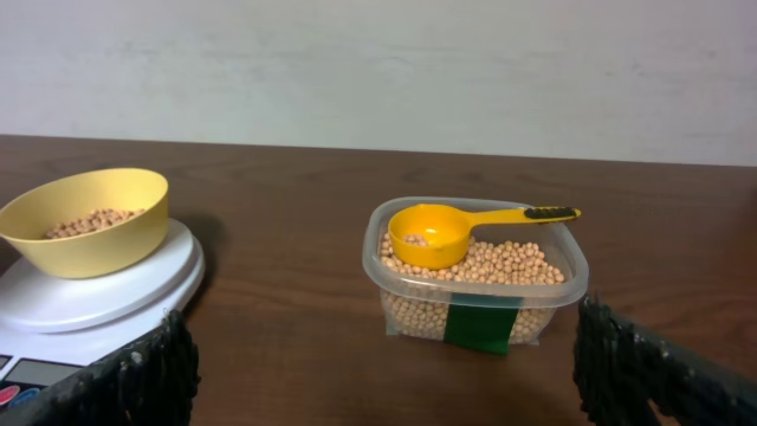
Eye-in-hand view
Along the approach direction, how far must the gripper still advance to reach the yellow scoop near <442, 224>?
roughly 218 mm
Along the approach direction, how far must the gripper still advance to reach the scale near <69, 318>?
roughly 136 mm
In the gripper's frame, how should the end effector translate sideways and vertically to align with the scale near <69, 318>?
left 214 mm / down 107 mm
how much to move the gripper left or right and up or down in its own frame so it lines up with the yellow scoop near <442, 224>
right 56 mm / down 73 mm
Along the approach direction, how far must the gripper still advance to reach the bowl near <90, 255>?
roughly 164 mm
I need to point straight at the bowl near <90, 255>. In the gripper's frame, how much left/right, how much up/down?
left 207 mm / down 72 mm
